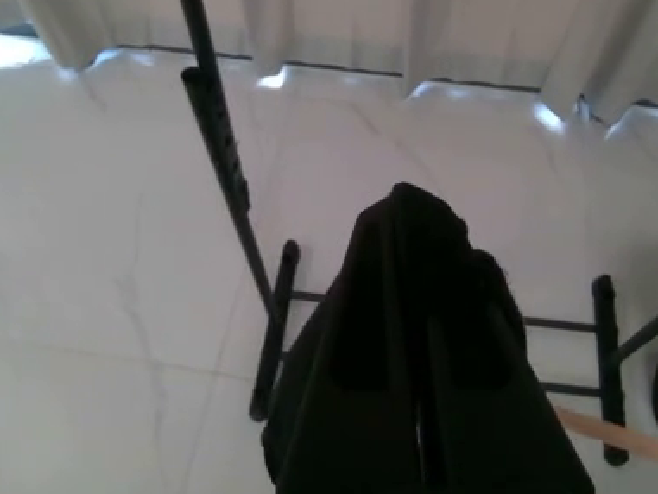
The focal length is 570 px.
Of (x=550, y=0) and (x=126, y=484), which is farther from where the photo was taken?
(x=550, y=0)

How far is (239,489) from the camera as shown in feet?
3.564

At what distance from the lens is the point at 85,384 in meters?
1.192

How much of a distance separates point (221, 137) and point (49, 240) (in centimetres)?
86.8

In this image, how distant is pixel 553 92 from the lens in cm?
146.3

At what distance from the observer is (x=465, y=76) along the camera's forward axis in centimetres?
154.7

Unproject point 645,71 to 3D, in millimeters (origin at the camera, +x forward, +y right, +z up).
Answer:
(1315, 773, 428)

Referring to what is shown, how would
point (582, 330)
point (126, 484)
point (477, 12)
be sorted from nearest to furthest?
point (126, 484)
point (582, 330)
point (477, 12)

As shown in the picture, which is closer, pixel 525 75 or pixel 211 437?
pixel 211 437

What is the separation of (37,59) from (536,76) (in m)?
1.413

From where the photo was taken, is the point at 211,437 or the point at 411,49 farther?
the point at 411,49

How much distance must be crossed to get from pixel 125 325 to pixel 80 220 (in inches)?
12.27

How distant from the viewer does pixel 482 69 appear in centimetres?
152.0

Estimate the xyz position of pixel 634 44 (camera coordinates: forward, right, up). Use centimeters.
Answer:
(127.2, 72.4, 48.0)

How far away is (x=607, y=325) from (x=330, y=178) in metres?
0.735

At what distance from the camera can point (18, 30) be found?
5.325 ft

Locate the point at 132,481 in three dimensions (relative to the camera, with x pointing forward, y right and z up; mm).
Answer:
(1098, -375, -449)

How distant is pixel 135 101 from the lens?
1.558 metres

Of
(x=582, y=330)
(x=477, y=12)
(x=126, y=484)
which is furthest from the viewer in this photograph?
(x=477, y=12)

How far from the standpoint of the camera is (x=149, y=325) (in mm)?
1254

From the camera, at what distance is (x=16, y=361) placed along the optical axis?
1.219 meters

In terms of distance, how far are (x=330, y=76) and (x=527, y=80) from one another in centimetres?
55.2

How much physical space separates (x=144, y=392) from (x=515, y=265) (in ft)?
2.861
